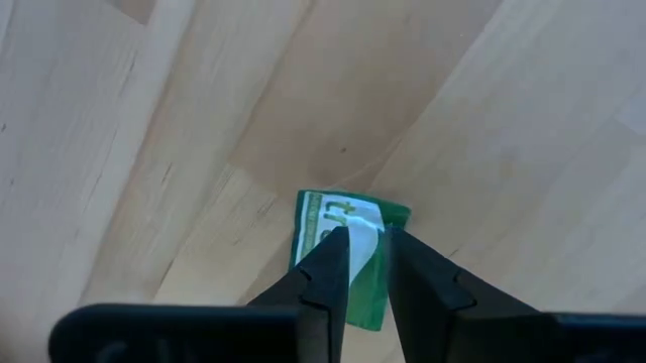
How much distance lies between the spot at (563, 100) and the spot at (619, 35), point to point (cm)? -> about 2.1 centimeters
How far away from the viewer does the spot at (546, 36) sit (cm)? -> about 9.3 centimeters
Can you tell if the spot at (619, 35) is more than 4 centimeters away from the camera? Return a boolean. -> true
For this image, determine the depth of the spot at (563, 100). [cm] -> about 9.6 centimeters
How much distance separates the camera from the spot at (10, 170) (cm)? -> about 12.7 centimeters
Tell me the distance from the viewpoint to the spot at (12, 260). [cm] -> about 13.6 centimeters
